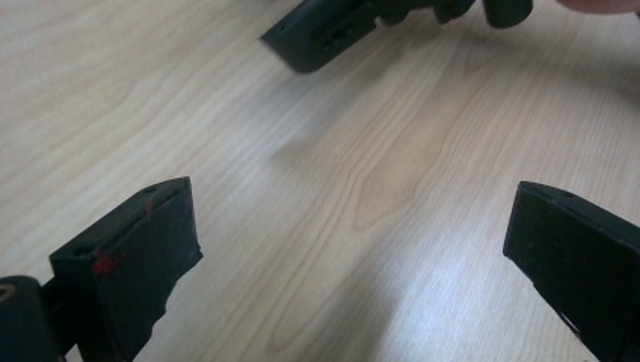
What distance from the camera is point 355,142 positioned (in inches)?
6.54

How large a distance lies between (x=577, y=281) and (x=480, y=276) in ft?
0.255

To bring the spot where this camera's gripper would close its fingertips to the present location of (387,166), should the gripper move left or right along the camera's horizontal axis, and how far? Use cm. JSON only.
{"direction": "right", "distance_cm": 2.3}

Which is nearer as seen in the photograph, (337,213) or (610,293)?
(610,293)

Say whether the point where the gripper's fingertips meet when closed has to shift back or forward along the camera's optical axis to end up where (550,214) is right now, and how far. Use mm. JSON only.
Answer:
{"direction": "back", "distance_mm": 38}

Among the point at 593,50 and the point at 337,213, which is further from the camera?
the point at 593,50

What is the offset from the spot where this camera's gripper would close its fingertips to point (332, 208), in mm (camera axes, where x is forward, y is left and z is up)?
(35, 4, -5)

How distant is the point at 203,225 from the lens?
0.449ft

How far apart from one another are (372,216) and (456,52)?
13.2 centimetres

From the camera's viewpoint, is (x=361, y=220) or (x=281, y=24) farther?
(x=361, y=220)

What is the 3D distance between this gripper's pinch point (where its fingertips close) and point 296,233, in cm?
3.7

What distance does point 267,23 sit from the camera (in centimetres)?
19.8

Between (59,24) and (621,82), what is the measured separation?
0.345m

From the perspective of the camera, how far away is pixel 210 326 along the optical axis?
0.120 metres

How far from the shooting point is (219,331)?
120mm

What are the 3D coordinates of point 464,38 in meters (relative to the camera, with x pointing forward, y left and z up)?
(0.216, -0.095, 0.095)

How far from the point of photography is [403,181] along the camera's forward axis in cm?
15.9

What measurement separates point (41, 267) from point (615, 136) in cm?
29.4

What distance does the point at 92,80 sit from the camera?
16.3 centimetres

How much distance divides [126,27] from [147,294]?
0.569 ft

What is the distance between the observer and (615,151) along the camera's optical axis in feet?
0.615

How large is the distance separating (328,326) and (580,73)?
0.231 meters

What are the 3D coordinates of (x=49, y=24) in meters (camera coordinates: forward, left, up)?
(0.176, 0.146, 0.085)

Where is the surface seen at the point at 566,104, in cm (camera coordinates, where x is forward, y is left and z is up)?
(20.0, -15.2, 4.7)

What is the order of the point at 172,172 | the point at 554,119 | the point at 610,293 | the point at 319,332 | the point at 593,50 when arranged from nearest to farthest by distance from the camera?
the point at 610,293 < the point at 319,332 < the point at 172,172 < the point at 554,119 < the point at 593,50

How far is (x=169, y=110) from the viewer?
6.32 inches

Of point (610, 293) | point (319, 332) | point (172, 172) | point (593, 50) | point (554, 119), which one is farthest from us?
point (593, 50)
